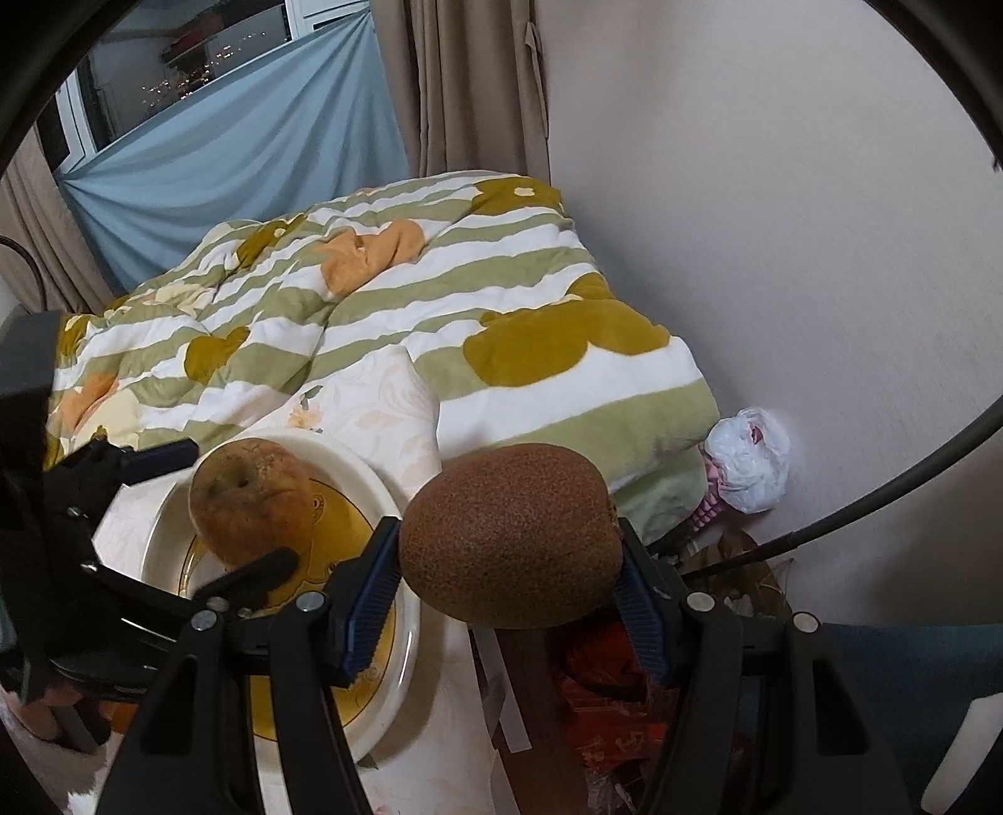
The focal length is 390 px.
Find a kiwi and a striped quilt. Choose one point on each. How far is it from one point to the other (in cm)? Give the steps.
Kiwi: at (509, 538), depth ≈ 8.7 cm
Striped quilt: at (471, 273), depth ≈ 61.2 cm
Offset across the image ≈ 29.2 cm
Depth offset = 61.2 - 8.7 = 52.5 cm
Straight-line distance = √(offset across the image² + depth offset²) = √(29.2² + 52.5²) = 60.1 cm
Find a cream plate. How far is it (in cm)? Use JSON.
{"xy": [399, 649], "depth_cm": 14.4}
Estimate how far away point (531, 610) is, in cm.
8.8
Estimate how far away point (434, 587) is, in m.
0.091
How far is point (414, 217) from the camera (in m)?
0.711
